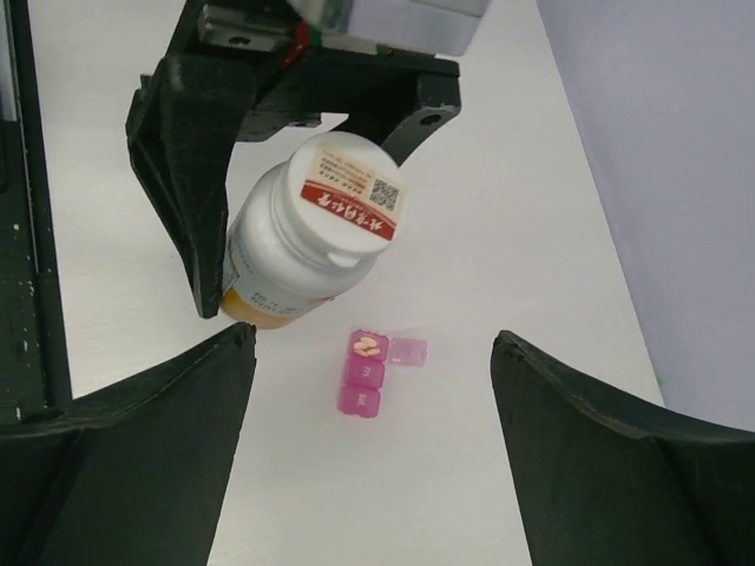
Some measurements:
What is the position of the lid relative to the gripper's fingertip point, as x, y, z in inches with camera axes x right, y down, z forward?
(-0.3, -1.8, -0.5)
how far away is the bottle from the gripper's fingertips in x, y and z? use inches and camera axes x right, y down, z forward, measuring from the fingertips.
(-0.6, -1.3, -0.8)
